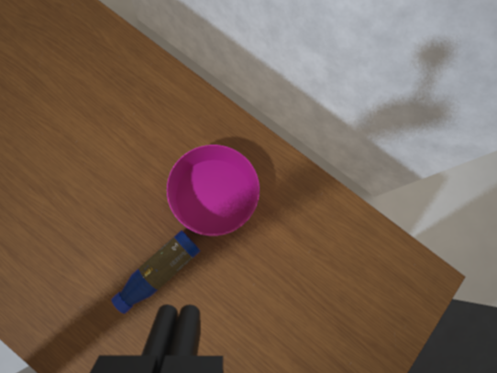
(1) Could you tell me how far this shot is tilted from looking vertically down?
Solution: ~14°.
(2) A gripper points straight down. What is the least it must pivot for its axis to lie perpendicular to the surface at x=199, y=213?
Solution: ~0°.
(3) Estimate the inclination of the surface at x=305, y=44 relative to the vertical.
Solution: ~0°.
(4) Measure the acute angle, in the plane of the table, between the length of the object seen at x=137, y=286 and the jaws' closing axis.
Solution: ~43°.
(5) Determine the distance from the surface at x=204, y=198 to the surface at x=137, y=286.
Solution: ~17 cm.
